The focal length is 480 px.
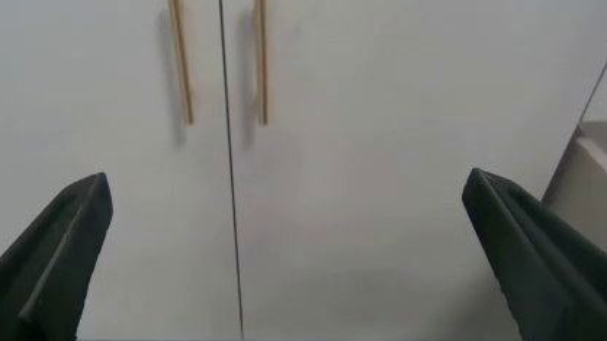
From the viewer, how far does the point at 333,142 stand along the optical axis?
599 millimetres

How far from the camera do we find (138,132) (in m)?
0.56

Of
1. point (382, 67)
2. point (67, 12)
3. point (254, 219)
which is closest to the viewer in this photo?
point (67, 12)

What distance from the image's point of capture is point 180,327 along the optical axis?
2.647ft

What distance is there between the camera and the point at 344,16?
504 millimetres

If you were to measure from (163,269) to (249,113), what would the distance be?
0.998ft

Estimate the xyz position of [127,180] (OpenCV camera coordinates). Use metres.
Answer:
(-0.230, 0.013, 0.604)

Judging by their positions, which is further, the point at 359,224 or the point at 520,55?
the point at 359,224

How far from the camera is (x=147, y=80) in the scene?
524 mm

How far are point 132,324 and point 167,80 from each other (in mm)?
477

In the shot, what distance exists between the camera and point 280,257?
28.38 inches

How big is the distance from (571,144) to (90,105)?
605mm

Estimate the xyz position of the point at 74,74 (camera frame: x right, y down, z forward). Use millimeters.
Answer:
(-251, -106, 511)

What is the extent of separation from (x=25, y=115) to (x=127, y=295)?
0.34 metres

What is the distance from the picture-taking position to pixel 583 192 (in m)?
0.64

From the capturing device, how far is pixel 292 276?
0.75m

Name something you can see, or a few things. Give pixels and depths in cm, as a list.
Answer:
- cabinet doors (227,131): 57.6 cm

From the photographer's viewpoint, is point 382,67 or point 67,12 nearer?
point 67,12
